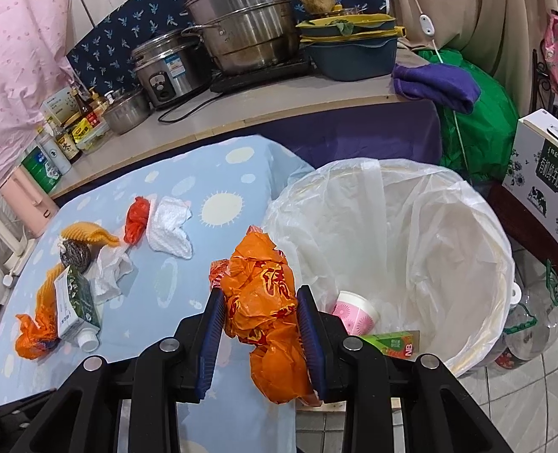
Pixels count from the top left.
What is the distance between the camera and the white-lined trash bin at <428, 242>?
Depth: 30.1 cm.
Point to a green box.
<392, 342>
